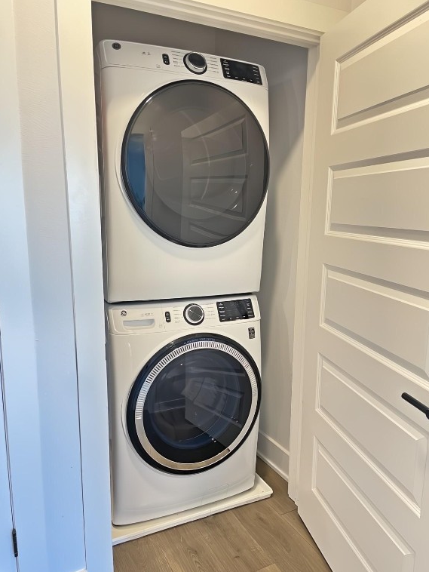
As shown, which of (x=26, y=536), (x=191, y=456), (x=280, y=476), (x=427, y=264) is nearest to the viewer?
(x=427, y=264)

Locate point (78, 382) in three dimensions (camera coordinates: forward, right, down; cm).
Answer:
(134, -42, 30)

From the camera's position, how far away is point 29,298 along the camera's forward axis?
1.24 metres

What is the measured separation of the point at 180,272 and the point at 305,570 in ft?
3.92

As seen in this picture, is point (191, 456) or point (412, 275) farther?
point (191, 456)

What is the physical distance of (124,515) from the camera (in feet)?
5.69

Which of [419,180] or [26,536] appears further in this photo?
[26,536]

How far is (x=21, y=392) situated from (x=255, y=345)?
943 mm

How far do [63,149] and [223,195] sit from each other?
2.17ft

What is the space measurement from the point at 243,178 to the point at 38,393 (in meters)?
1.07

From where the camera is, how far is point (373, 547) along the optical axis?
4.38 ft

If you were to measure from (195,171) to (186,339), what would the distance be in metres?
0.64

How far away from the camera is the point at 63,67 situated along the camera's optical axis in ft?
3.87

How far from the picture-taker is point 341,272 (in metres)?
1.50

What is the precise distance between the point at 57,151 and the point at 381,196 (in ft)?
3.07

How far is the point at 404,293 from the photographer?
120 cm

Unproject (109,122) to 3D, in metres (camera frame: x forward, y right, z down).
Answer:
(1.49, -0.36, -0.56)

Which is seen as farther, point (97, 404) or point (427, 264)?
point (97, 404)

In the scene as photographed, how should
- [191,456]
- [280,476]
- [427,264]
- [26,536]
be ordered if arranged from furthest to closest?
1. [280,476]
2. [191,456]
3. [26,536]
4. [427,264]

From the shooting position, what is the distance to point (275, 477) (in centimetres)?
212

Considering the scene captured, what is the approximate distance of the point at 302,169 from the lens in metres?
1.75

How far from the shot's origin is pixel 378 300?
4.24 ft

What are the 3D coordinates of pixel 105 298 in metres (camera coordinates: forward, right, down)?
(1.69, -0.42, 0.05)
